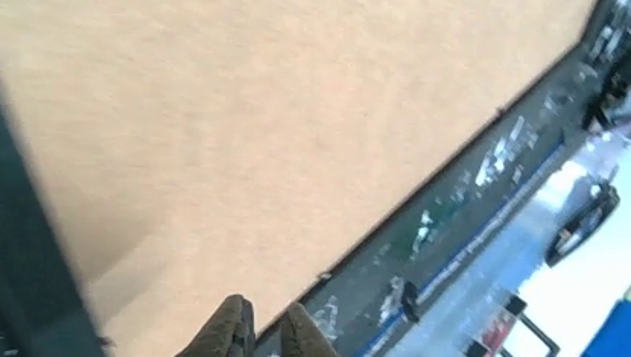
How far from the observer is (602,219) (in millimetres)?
1065

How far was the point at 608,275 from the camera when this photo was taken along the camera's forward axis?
269.1 centimetres

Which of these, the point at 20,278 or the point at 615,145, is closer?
the point at 20,278

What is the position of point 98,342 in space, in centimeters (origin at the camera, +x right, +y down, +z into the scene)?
(-6.1, 4.6, 17.7)

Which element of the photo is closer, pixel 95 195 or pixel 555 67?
pixel 95 195

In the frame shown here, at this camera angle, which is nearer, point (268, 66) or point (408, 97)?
point (268, 66)

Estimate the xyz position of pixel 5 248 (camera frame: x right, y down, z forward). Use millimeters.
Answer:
(-64, 14, 131)

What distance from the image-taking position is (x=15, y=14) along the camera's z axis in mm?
107

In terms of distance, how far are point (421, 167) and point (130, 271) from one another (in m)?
0.179

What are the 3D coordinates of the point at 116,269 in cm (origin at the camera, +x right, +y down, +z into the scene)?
(-5.2, 2.4, 16.6)

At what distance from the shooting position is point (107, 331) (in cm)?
17.8

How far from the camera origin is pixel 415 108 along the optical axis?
26.7 centimetres

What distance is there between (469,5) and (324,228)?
0.327 feet

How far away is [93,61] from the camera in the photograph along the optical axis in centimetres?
12.5

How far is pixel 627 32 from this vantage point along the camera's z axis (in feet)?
1.740

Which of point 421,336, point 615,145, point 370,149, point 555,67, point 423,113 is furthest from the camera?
point 615,145

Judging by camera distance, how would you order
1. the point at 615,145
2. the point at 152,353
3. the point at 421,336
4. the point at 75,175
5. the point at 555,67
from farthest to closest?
the point at 615,145
the point at 421,336
the point at 555,67
the point at 152,353
the point at 75,175

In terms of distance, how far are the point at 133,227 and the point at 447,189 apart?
24.1 centimetres

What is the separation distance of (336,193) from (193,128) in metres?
0.102

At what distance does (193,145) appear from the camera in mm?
165

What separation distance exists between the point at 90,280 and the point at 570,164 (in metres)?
0.621

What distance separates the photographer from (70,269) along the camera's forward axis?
0.498 ft

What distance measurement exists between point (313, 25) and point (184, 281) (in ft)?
0.276
